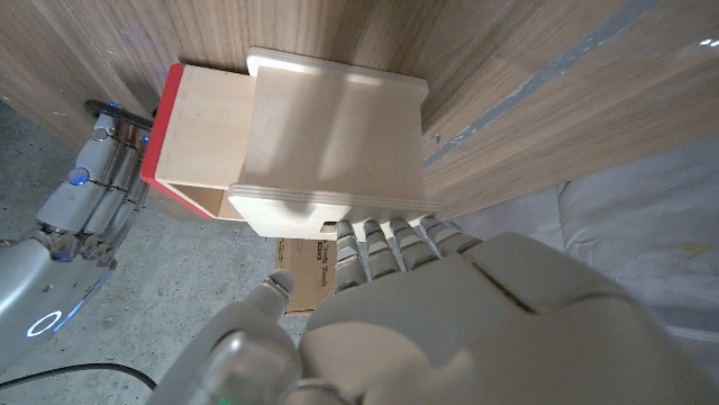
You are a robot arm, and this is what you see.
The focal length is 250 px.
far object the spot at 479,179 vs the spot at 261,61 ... spot at 479,179
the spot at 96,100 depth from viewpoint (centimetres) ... 21.2
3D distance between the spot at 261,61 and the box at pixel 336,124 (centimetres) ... 6.4
